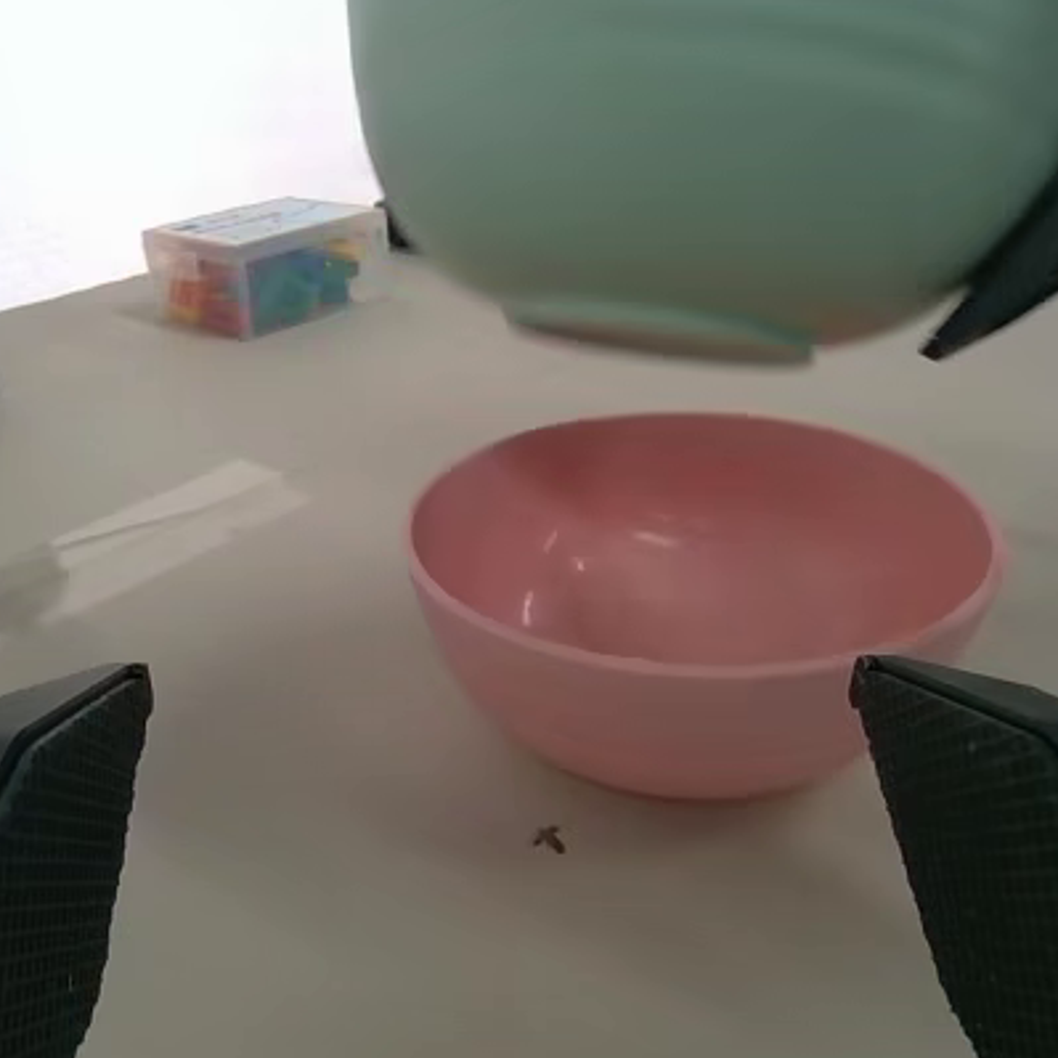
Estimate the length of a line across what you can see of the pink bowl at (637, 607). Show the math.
Physical size: about 10.8 cm
Edges: (422, 607), (985, 607)
Size in pixels = 985 - 422 = 563 px
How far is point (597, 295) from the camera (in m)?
0.195
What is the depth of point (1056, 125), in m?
0.167
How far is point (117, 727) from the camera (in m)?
0.095
